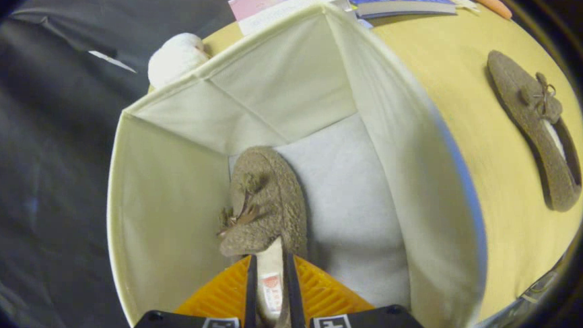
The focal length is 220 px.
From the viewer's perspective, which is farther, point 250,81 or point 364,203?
point 364,203

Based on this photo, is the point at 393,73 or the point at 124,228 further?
the point at 124,228

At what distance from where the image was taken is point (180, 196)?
0.19m

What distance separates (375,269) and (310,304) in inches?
5.11

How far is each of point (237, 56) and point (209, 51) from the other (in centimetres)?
44.9

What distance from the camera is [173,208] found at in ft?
0.59

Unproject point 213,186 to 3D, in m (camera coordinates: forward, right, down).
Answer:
(0.240, -0.090, 0.029)

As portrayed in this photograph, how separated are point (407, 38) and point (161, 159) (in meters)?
0.39

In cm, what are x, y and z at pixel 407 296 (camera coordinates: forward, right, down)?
(15.5, 11.8, 14.4)

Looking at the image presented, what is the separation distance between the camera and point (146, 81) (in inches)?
24.72

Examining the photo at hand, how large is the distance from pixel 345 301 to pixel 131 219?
0.16m

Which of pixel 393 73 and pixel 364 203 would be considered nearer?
pixel 393 73

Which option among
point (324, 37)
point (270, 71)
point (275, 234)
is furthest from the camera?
point (275, 234)

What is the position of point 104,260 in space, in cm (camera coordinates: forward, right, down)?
(35.8, -47.3, 27.6)

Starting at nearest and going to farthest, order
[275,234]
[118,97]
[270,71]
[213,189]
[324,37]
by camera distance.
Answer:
[324,37], [270,71], [275,234], [213,189], [118,97]

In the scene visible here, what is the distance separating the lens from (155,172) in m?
0.17

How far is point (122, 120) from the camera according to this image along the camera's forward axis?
0.498ft

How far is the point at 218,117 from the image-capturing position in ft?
0.63

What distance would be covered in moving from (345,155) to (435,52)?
24.5cm

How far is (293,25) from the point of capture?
4.26 inches

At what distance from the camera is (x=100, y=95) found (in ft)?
1.48

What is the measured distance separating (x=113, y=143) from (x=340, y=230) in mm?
647

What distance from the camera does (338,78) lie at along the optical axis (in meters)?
0.17
